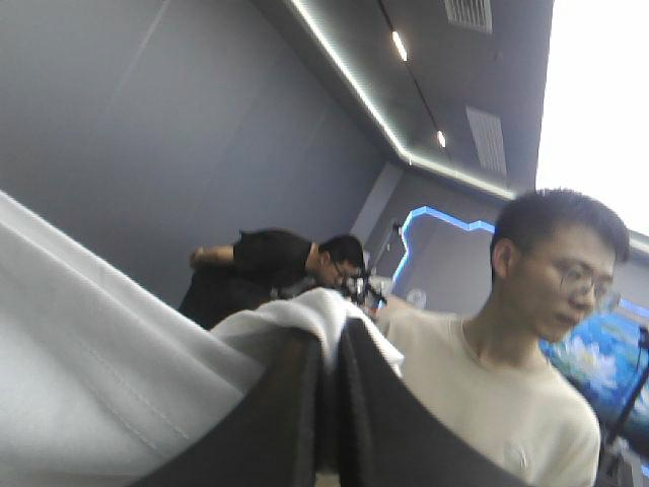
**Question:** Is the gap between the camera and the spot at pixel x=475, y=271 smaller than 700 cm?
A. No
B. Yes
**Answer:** B

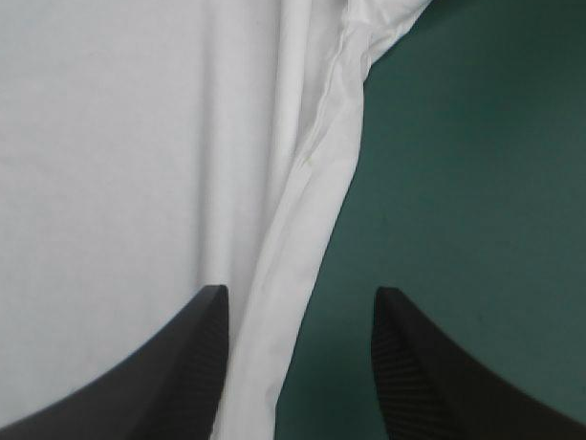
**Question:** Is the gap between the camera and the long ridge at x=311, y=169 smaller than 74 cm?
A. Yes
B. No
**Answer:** A

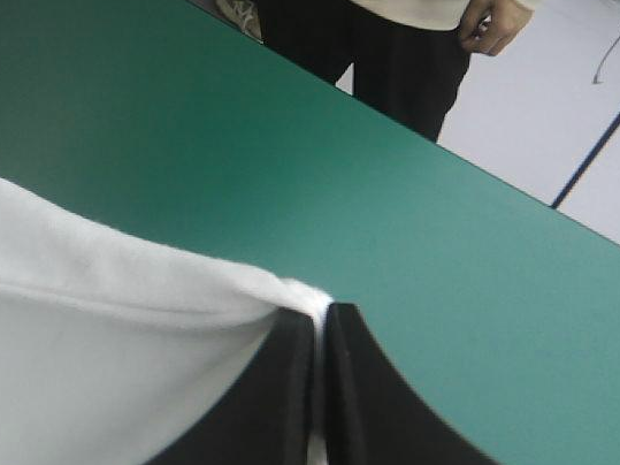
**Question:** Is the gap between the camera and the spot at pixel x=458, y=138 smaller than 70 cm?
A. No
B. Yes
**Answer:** A

